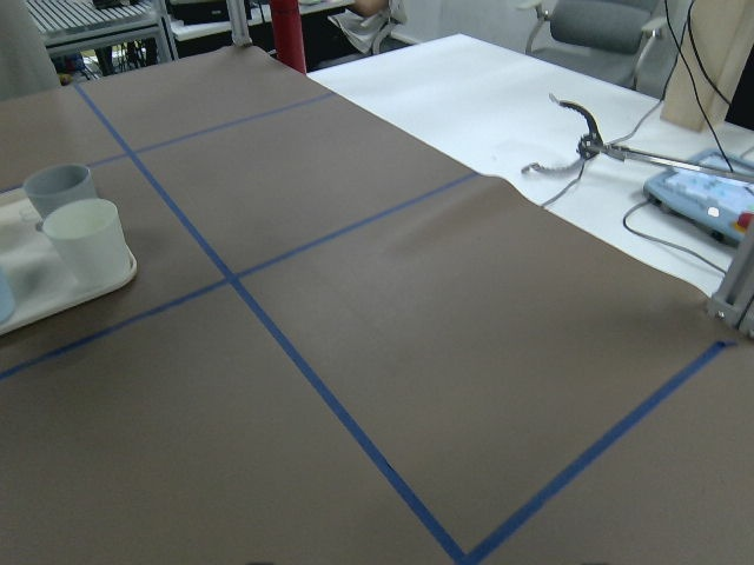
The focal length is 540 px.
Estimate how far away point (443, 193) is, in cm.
77.2
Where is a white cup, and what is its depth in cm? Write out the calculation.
Pixel: (85, 232)
Opposite edges: (74, 201), (98, 286)
Size in pixels = sqrt((98 - 74)^2 + (286 - 201)^2) = 88 px
Physical size ≈ 10.0 cm
Depth = focal length * physical size / size in pixels = 540 * 10.0 / 88 = 61.4 cm
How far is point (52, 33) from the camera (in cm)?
162.3
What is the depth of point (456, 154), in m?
1.085
